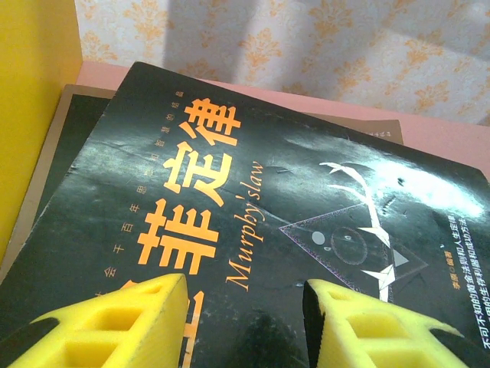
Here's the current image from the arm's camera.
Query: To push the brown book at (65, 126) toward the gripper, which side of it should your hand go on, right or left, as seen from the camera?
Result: left
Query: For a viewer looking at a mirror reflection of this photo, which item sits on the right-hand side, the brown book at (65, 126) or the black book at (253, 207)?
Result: the brown book
